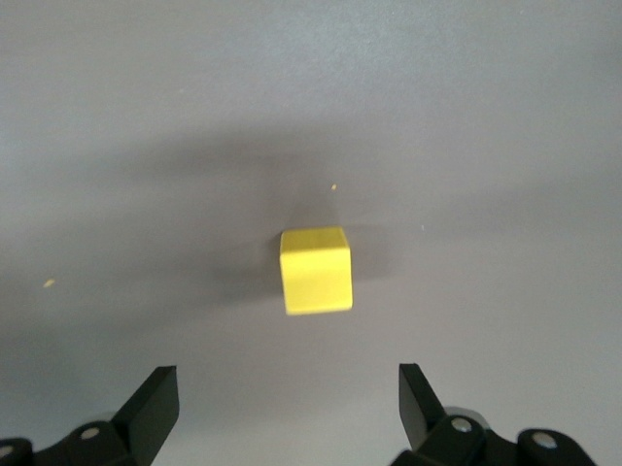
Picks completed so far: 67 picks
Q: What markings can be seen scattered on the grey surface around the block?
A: There are a couple of tiny yellowish specks on it.
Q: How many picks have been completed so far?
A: 67 picks
Q: Could you estimate how far the spot at pixel <24, 329> is from the camera?
A: Approximately 32.4 cm.
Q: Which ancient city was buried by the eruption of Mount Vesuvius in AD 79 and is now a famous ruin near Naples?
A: Pompeii
Q: how far apart the spot at pixel <158, 145> and the yellow block seen at <316, 270>
A: Approximately 14.7 cm.
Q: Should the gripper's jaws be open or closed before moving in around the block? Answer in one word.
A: Open
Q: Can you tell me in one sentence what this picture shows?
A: A yellow block sits on a plain grey surface, with two black gripper fingers reaching in from the bottom of the view.
Q: How far into the scene is the spot at pixel <573, 146>, counting from the camera?
A: Approximately 28.8 cm.
Q: What is the depth value of the yellow block seen at <316, 270>?
A: Approximately 26.3 cm.
